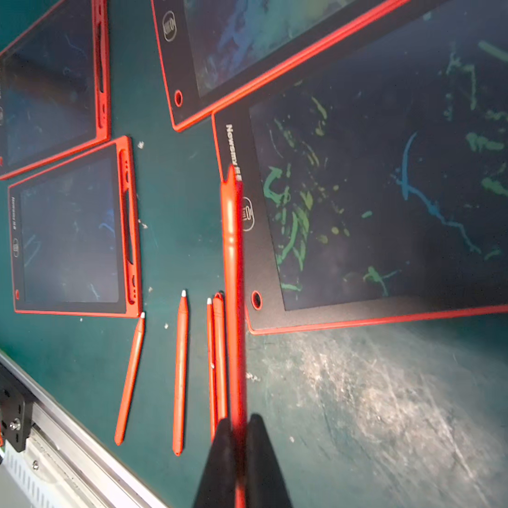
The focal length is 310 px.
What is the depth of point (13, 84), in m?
0.378
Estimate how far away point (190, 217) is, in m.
0.235
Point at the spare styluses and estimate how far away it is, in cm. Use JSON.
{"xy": [180, 377], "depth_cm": 23.7}
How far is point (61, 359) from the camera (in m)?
0.335
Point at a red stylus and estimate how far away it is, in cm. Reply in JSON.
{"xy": [233, 289], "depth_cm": 8.3}
